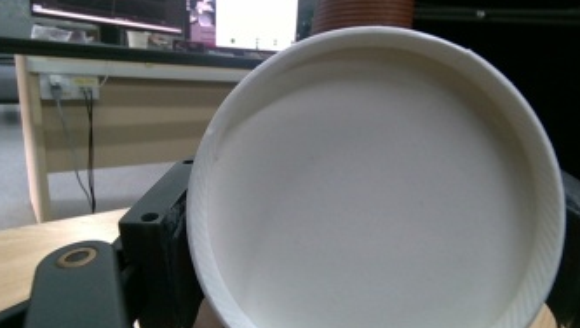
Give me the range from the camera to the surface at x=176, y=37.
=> 191 centimeters
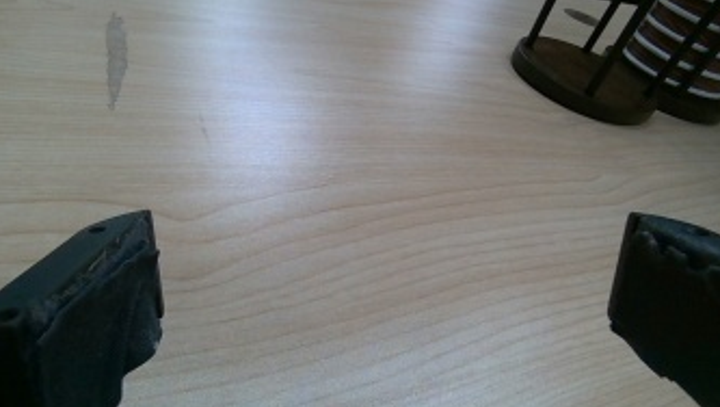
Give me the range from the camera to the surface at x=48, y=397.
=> 6 centimeters
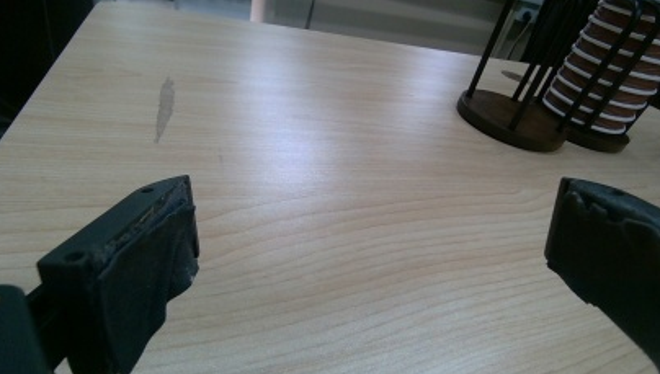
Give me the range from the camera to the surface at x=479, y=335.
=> 15 centimeters
